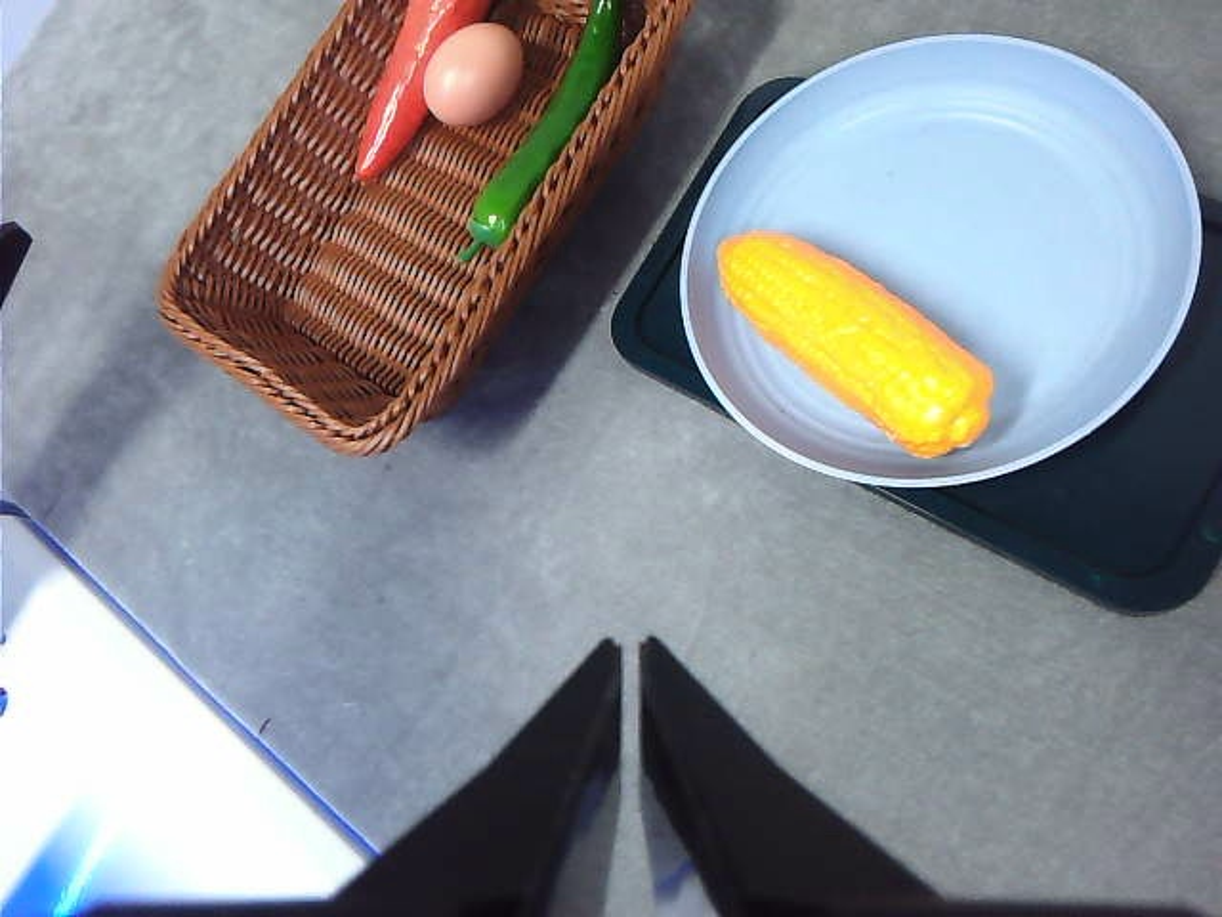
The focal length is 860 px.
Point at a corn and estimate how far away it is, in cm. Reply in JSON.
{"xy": [854, 339], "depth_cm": 33.1}
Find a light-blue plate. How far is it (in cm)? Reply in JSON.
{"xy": [1070, 132], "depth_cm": 35.7}
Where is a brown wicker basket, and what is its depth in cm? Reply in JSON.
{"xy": [287, 287], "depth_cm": 49.4}
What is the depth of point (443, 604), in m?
0.413
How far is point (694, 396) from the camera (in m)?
0.395
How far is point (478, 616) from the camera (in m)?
0.405
